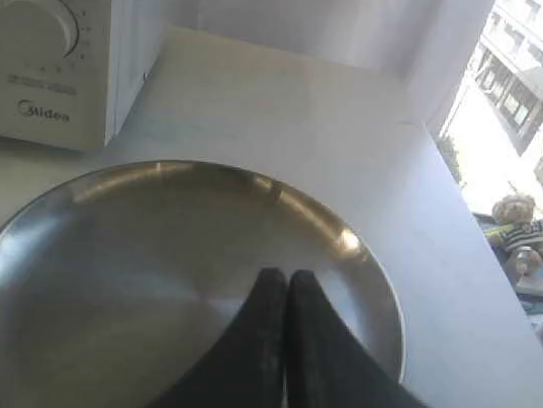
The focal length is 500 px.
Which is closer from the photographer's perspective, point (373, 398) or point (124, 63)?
point (373, 398)

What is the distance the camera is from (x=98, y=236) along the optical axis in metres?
0.309

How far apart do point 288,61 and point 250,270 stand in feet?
1.325

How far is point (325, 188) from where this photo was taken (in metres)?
0.421

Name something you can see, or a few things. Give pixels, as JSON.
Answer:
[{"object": "teddy bear", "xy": [517, 227]}, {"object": "tray", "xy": [117, 257]}]

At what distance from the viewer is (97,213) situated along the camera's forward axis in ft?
1.052

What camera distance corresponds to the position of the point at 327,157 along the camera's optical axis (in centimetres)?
46.5

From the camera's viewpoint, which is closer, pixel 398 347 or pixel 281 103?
pixel 398 347

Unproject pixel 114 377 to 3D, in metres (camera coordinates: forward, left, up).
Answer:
(0.249, 0.075, -0.083)

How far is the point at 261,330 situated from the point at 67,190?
270mm

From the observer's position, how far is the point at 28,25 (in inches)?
12.28

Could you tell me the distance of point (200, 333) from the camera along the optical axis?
0.916ft

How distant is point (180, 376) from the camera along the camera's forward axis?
0.839 ft

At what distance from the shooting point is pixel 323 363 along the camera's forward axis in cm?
7.9

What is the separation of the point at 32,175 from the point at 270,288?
0.312 meters

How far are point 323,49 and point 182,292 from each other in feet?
1.683

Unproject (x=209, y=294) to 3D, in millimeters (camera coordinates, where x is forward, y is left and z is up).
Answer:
(300, 36, -53)
